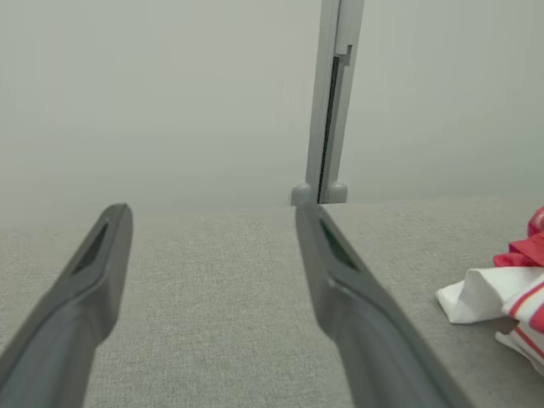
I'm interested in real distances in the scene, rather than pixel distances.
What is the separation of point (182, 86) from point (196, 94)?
2.8 cm

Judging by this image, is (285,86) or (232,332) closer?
(232,332)

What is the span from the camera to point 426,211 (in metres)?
0.502

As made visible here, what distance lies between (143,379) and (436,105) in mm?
736

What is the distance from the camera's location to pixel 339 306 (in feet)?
0.266

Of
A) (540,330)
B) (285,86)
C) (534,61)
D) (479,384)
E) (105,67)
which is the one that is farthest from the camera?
(534,61)

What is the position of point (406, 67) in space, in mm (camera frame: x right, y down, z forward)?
(240, -246, 760)

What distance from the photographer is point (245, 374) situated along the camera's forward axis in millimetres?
274

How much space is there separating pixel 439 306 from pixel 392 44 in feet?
1.766

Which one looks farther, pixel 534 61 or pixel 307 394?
pixel 534 61

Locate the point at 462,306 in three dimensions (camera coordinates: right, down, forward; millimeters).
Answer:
(139, 75, 323)

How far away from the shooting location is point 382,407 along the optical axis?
0.214 feet

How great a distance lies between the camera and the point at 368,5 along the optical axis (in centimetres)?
69.5

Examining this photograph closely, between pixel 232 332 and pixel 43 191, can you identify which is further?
pixel 43 191

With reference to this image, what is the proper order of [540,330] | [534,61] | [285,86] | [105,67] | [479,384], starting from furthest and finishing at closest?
1. [534,61]
2. [285,86]
3. [105,67]
4. [479,384]
5. [540,330]

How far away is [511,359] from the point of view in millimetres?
298

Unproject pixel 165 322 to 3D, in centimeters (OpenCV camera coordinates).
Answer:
(-8.1, 9.0, 31.0)

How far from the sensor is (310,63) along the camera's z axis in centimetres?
72.6

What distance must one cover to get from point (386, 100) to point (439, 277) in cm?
48.9

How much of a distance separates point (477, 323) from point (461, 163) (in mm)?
627

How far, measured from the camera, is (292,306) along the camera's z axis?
0.332 m

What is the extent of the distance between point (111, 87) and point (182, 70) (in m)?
0.127

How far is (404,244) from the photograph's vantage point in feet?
1.386
